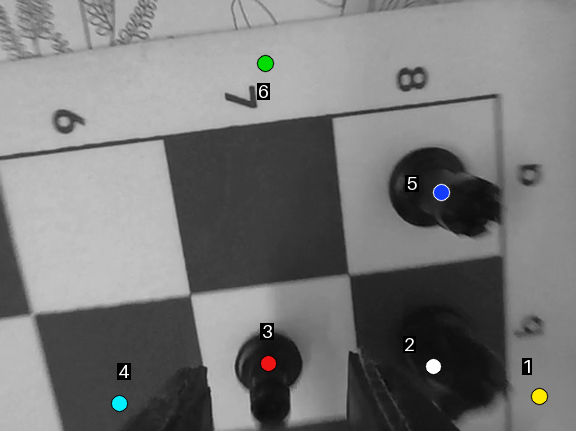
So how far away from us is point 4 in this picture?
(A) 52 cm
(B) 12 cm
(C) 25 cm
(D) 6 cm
(B)

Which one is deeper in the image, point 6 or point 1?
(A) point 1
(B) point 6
(A)

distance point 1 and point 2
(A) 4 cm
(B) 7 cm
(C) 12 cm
(A)

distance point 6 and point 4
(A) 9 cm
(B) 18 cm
(A)

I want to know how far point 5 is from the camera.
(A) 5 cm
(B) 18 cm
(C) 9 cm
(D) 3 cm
(C)

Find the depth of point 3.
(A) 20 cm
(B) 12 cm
(B)

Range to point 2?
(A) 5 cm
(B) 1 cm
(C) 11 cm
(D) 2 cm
(C)

